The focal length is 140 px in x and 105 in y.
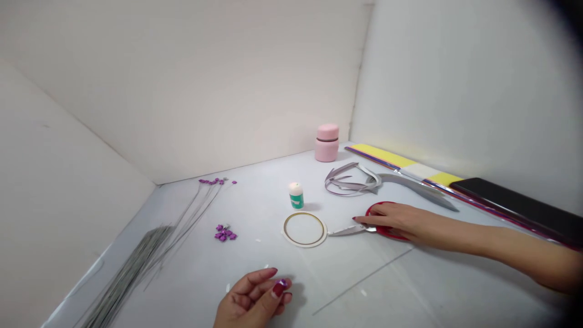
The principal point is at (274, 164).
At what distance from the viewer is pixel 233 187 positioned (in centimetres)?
44.8

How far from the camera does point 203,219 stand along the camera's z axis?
34.7 cm

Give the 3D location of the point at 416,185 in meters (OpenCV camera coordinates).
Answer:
(0.365, 0.073, 0.364)

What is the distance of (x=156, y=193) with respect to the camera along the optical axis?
1.465 ft

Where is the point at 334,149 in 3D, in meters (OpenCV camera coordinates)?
(0.211, -0.067, 0.492)

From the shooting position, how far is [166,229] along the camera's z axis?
1.077 ft

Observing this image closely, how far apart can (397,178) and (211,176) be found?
57.9cm

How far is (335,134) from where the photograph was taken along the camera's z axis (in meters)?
0.457

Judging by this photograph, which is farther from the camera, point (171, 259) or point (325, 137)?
point (325, 137)

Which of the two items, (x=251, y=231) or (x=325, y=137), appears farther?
(x=325, y=137)

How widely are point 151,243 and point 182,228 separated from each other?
62 millimetres

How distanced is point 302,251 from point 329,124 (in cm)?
44.4

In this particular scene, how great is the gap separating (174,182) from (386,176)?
675 millimetres

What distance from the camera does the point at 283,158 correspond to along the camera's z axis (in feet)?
1.918

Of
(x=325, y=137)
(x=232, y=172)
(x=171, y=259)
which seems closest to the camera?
(x=171, y=259)

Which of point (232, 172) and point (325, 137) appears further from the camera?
point (232, 172)

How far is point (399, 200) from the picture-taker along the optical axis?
0.333m

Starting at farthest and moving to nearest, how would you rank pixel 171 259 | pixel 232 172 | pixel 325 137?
pixel 232 172, pixel 325 137, pixel 171 259

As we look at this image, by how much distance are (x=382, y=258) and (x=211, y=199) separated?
1.347ft

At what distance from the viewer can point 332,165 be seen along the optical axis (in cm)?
49.3

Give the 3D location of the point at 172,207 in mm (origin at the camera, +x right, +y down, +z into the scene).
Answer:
(-282, 159, 391)

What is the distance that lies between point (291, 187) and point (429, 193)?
343 millimetres

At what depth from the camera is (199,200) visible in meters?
0.410
